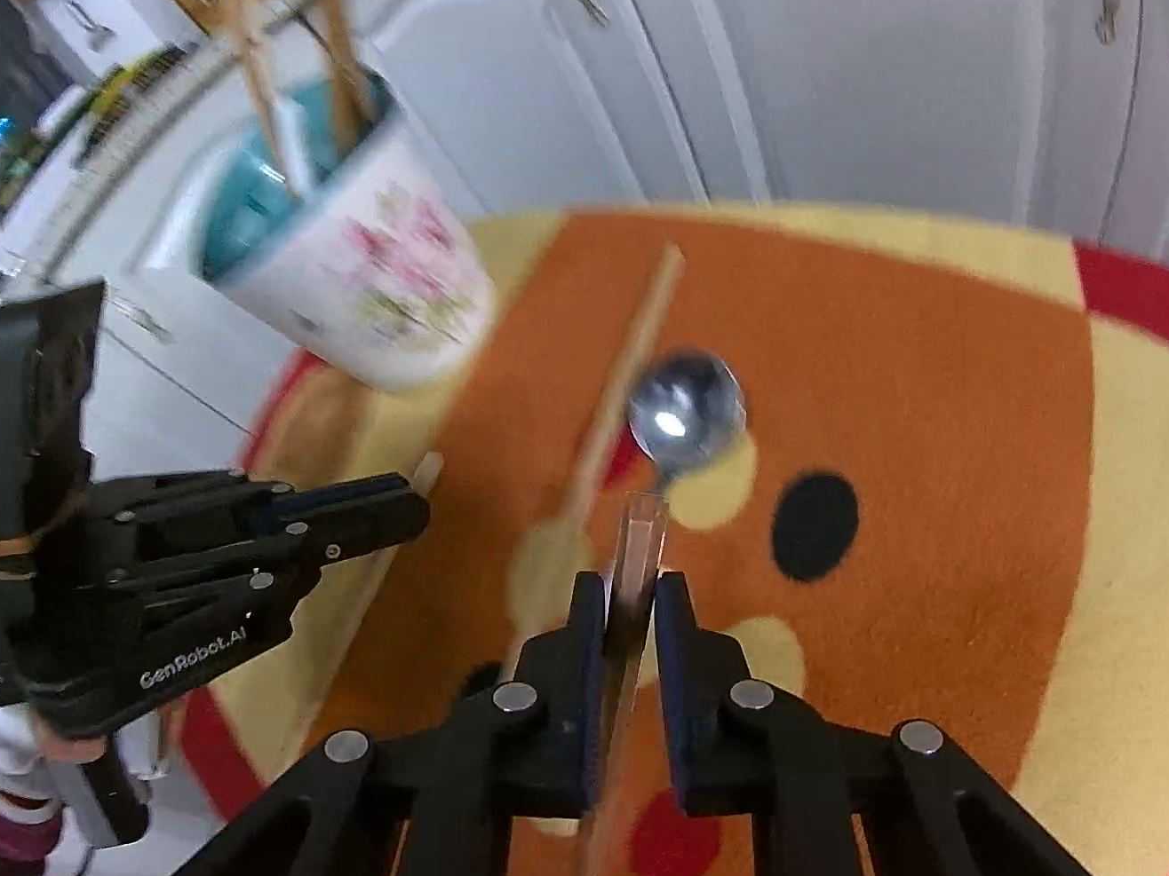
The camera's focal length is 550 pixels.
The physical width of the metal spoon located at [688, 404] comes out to 3.9 cm.
